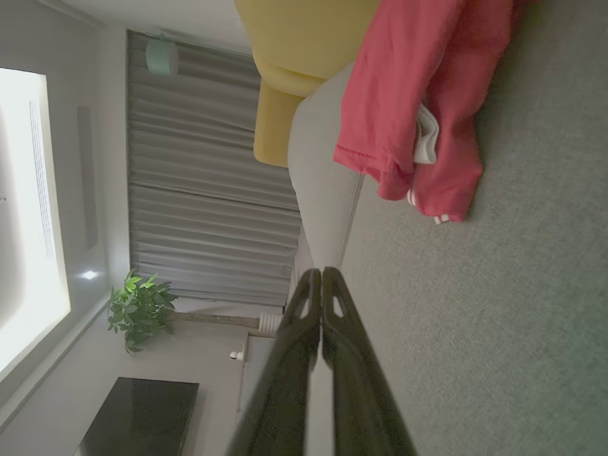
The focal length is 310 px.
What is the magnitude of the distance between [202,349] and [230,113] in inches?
102.09

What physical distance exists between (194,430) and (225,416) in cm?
26.9

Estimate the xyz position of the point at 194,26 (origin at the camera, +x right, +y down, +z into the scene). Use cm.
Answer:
(-84.2, -155.7, 253.3)

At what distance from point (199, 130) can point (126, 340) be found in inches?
92.90

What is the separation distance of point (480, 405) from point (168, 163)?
397.9 cm

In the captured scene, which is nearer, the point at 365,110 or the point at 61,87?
the point at 365,110

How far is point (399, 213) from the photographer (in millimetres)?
272

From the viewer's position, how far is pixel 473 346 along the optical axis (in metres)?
0.160

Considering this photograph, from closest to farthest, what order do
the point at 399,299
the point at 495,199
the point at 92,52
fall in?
the point at 495,199
the point at 399,299
the point at 92,52

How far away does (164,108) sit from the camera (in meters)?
3.492

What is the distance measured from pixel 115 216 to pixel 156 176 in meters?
0.725

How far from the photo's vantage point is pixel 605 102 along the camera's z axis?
0.117m

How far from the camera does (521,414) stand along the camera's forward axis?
0.128 meters

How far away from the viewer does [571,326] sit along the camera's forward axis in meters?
0.115

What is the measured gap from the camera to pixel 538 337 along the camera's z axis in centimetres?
12.7

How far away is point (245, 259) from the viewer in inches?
164.11

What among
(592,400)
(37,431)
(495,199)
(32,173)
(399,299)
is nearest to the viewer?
(592,400)

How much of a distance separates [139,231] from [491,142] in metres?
4.312

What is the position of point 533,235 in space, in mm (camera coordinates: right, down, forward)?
(106, 3, 138)

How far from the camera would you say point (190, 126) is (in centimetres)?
357.0

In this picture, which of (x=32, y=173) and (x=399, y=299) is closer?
(x=399, y=299)

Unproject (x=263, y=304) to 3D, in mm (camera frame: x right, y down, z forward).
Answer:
(-575, 1095, 4420)
